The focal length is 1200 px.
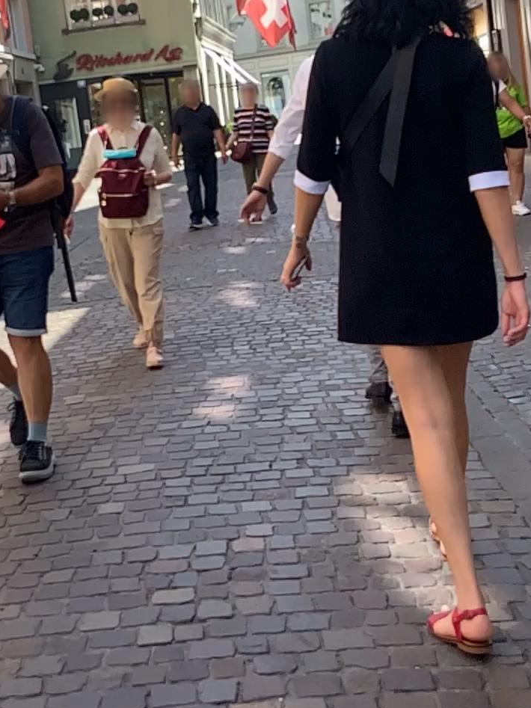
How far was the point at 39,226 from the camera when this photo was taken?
4.49 meters

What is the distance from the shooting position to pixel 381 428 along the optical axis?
15.3 ft

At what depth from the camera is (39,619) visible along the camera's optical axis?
10.6ft

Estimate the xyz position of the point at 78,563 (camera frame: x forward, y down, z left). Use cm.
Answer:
(360, 62, 55)

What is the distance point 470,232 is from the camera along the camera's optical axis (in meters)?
2.90

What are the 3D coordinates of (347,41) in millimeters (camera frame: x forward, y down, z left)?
(2957, -780, -207)

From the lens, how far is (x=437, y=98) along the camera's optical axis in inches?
112

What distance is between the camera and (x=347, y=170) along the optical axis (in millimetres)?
2916

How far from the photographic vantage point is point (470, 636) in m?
2.84

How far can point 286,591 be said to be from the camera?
328cm

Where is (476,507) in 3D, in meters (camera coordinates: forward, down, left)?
(3.79, 0.46, -0.64)

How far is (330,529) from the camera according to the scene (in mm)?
3689
